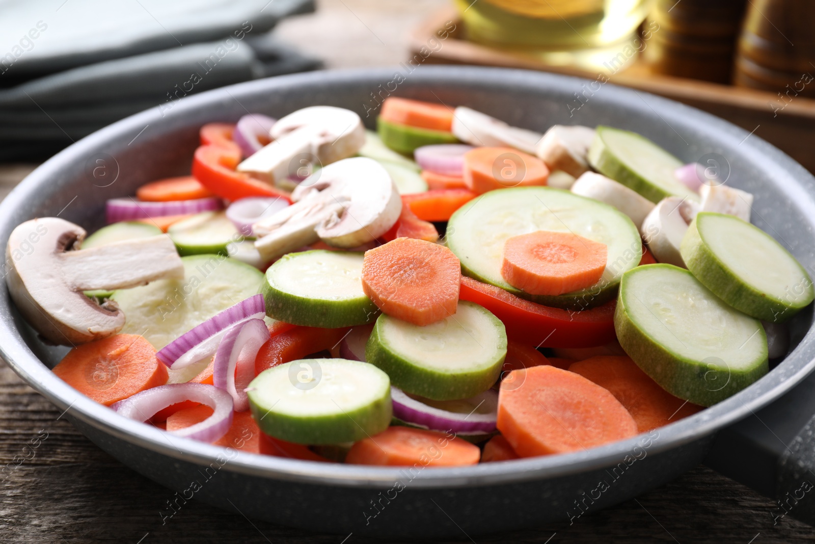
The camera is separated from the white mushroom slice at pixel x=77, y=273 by thirty-four centimetres.
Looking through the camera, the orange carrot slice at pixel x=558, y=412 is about twenty-nine centimetres away.
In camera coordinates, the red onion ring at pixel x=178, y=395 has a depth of thirty-one centimetres.
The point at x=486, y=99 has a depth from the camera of forty-five centimetres.
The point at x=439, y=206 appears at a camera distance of thirty-eight centimetres.
